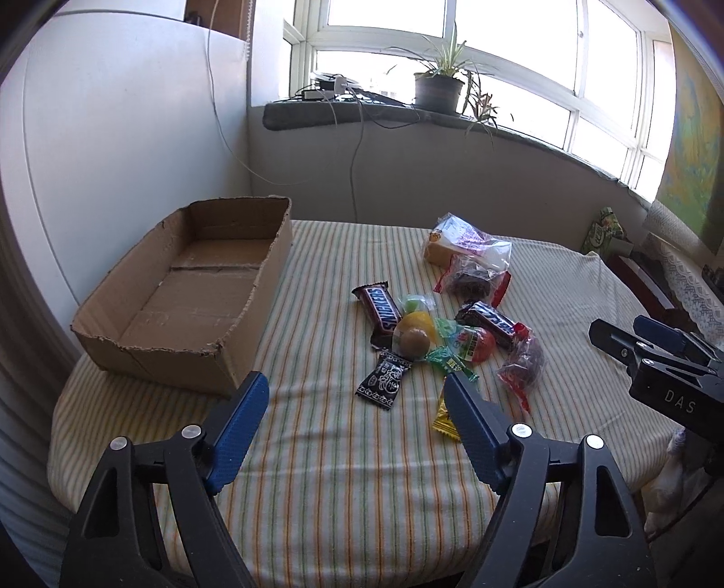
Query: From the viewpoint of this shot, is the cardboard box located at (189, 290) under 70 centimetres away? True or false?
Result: True.
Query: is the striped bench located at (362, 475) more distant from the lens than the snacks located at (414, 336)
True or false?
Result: False.
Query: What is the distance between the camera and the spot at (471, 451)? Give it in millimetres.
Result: Approximately 76 millimetres.
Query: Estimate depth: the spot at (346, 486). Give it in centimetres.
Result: Approximately 14.8 centimetres.
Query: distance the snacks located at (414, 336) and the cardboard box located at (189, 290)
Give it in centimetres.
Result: Approximately 24.7 centimetres.
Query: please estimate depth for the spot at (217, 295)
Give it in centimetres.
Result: Approximately 27.5 centimetres.
